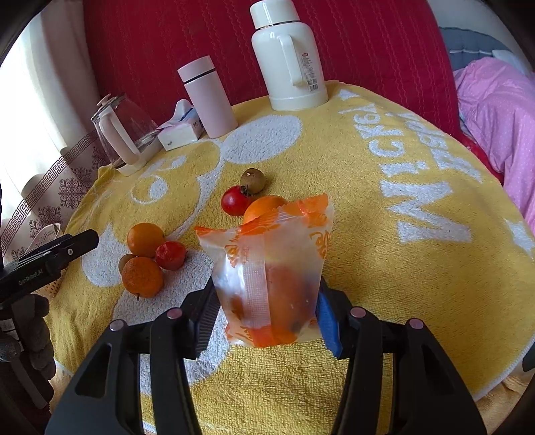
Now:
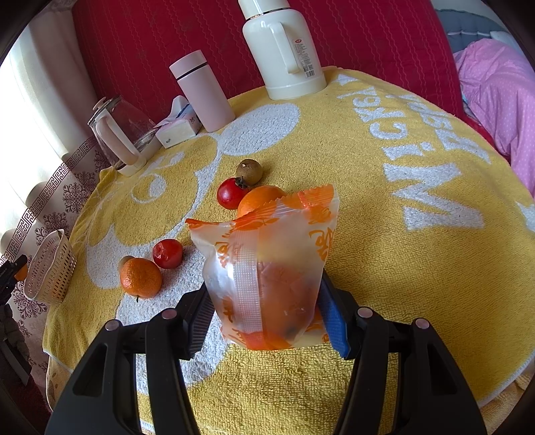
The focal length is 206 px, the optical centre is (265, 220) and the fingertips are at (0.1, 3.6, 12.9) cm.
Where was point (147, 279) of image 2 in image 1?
[150, 278]
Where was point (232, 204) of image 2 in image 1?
[236, 210]
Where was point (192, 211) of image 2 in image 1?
[194, 215]
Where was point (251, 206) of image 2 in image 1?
[256, 214]
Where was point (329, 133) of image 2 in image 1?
[330, 147]
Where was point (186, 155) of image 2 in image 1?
[188, 159]
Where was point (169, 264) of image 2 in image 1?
[172, 265]
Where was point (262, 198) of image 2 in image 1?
[266, 206]
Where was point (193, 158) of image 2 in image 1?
[195, 163]
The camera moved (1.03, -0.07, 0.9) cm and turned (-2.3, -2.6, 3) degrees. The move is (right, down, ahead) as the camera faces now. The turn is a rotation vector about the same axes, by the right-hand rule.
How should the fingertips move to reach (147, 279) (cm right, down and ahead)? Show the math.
Same point in image 1: (150, 278)
Lens distortion: significant, but it mostly cancels in the depth
Without the rotation = (150, 278) rotated by (2.3, 2.6, -3) degrees = (166, 273)
Disparity in x = 166 − 147 = 19 px
Pixels from centre = 166 − 265 = -99 px
Depth = (focal length × move right − pixels from centre × move ahead) / disparity = (206 × 1.03 − (-99) × 0.9) / 19 = (212.18 − (-89.1)) / 19 = 301.28 / 19 = 15.9 cm
Right of the camera ≈ -10.7 cm
Down from the camera ≈ 5.3 cm
From the fingertips = (right, down, depth) − fingertips = (-10.7, 5.3, 15.9) − (0.1, 3.6, 12.9) = (-10.8, 1.7, 3.0) cm
Would closing now pinch that exact spot? no
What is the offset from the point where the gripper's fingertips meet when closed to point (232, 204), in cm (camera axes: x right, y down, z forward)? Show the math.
Same point in image 1: (236, 210)
Lens distortion: small
Without the rotation = (236, 210) rotated by (2.3, 2.6, -3) degrees = (245, 203)
Disparity in x = 245 − 232 = 13 px
Pixels from centre = 245 − 265 = -20 px
Depth = (focal length × move right − pixels from centre × move ahead) / disparity = (206 × 1.03 − (-20) × 0.9) / 13 = (212.18 − (-18)) / 13 = 230.18 / 13 = 17.7 cm
Right of the camera = (x − centre x) × depth / focal length = (232 − 265) × 17.7 / 206 = -2.8 cm
Down from the camera = (y − centre y) × depth / focal length = (204 − 220) × 17.7 / 206 = -1.4 cm
From the fingertips = (right, down, depth) − fingertips = (-2.8, -1.4, 17.7) − (0.1, 3.6, 12.9) = (-2.9, -5.0, 4.8) cm
Would closing now pinch that exact spot? no
